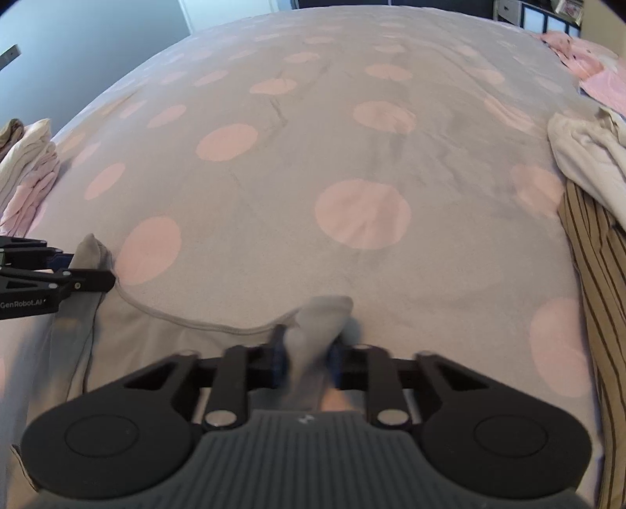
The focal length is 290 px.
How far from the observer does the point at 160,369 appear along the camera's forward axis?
0.073 m

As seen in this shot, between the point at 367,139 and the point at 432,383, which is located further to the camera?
the point at 367,139

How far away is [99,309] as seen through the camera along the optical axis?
0.605ft

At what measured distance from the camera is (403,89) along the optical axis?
1.081ft

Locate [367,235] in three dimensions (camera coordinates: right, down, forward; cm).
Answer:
(4.0, -2.0, 20.6)

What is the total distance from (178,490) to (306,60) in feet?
1.880

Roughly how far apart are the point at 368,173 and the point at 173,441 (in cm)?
23.9

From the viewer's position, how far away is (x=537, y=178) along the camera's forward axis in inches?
8.40

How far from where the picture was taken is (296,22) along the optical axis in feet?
2.358

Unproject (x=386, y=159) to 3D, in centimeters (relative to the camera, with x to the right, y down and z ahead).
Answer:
(6.8, -9.3, 24.9)

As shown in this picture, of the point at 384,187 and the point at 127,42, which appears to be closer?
the point at 384,187

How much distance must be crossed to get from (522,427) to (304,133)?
12.13 inches

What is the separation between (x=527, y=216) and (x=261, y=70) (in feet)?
1.566

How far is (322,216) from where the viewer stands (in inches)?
8.76

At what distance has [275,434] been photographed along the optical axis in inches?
1.99

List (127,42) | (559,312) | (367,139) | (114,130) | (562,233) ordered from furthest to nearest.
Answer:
1. (127,42)
2. (114,130)
3. (367,139)
4. (562,233)
5. (559,312)

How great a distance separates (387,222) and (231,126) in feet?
0.784

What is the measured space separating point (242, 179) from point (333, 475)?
26.0 cm

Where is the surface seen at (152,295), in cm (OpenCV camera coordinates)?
(-12.4, 2.6, 20.5)

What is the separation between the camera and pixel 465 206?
0.208m

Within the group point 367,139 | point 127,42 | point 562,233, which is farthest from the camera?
point 127,42

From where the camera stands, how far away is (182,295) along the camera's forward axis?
0.658ft

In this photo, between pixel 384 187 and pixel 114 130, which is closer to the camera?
pixel 384 187
